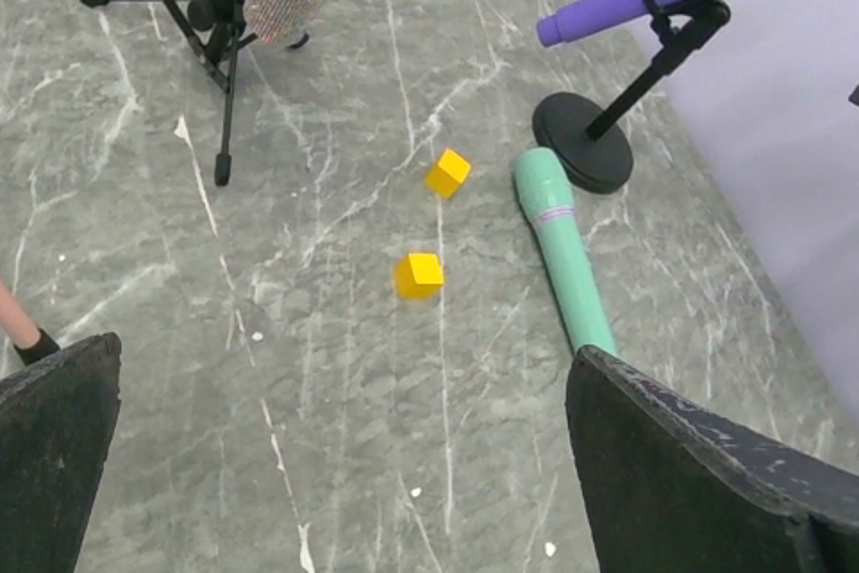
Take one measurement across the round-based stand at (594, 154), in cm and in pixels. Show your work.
True size ≈ 11.3 cm
Edge pixels: (544, 100), (623, 185)
Size in pixels = sqrt((623 - 544)^2 + (185 - 100)^2) = 116 px
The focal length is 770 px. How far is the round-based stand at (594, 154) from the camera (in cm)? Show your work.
Depth = focal length * true size / size in pixels = 770 * 11.3 / 116 = 75.0 cm
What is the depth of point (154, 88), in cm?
55.8
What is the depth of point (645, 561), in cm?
10.6
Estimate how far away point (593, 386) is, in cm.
13.1
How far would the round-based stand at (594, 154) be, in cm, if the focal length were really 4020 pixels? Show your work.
Depth = focal length * true size / size in pixels = 4020 * 11.3 / 116 = 391.6 cm
